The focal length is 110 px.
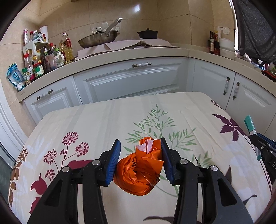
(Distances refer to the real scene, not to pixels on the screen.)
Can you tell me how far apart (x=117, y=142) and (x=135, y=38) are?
3.848 ft

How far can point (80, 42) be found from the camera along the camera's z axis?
0.55 meters

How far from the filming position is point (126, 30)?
32.55 inches

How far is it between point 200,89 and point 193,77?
0.11m

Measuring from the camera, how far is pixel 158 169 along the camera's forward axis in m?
0.08

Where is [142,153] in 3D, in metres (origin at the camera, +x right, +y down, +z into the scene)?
(0.003, 0.035, 0.093)

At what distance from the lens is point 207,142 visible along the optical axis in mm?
205

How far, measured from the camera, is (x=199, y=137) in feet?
0.73

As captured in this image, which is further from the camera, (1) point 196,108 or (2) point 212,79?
(2) point 212,79

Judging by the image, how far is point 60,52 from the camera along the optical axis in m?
0.48

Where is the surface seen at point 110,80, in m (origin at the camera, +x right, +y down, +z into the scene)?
(-0.161, -0.200, 0.560)

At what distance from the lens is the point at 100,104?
38.5cm

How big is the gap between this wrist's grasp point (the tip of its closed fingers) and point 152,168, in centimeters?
5.4

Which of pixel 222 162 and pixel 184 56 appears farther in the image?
pixel 184 56

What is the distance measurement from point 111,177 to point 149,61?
64.0cm

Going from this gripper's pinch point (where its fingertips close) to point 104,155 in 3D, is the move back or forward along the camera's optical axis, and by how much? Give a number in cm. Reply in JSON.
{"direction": "back", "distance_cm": 4.3}

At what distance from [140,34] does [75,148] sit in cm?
94.0

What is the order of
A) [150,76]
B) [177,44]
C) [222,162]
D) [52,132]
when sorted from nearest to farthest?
[222,162], [52,132], [150,76], [177,44]

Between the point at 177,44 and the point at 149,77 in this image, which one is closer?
the point at 149,77

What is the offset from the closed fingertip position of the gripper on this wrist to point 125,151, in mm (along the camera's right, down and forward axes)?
(-30, 41, 81)

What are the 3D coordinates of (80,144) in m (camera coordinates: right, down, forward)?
(-0.150, 0.072, 0.233)

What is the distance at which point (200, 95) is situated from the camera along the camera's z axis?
0.39m

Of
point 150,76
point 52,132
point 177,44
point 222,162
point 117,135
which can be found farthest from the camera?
point 177,44

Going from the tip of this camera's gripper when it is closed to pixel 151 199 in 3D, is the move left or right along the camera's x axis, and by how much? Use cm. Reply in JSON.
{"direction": "right", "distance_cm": 1.9}

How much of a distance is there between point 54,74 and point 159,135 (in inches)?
22.09

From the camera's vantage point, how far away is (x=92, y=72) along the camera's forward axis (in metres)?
0.49

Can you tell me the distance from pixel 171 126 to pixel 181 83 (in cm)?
66.1
